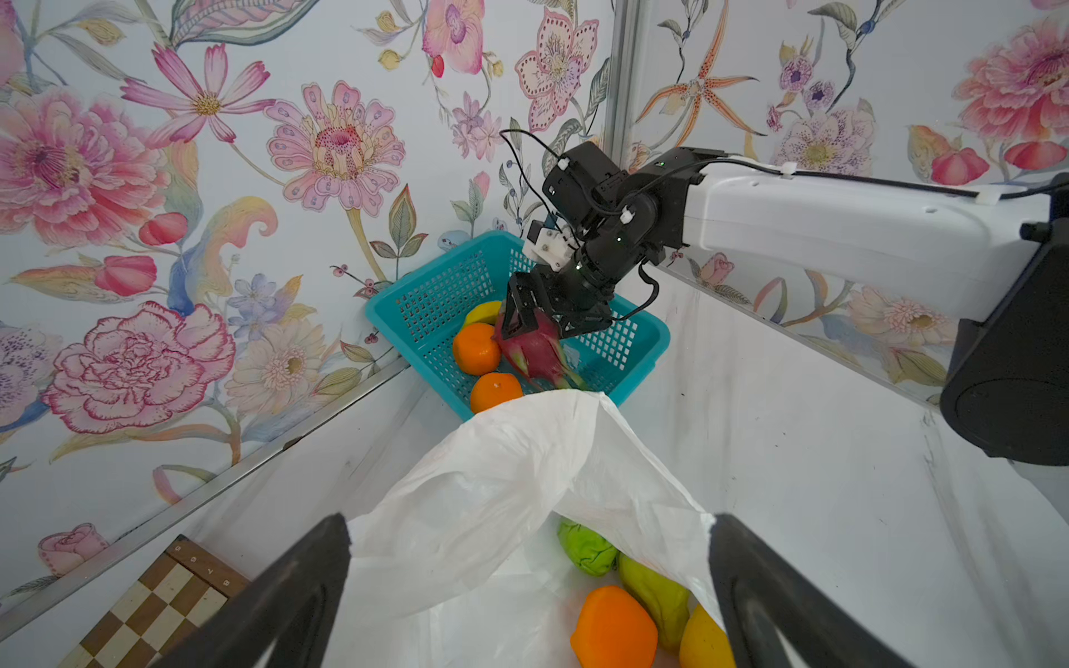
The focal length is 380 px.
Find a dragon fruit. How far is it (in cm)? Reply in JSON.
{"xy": [532, 351], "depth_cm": 50.0}
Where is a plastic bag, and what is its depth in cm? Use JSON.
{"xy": [469, 613], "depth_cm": 37.1}
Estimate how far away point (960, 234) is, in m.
0.200
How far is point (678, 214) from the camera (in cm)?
30.2
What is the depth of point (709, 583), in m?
0.213
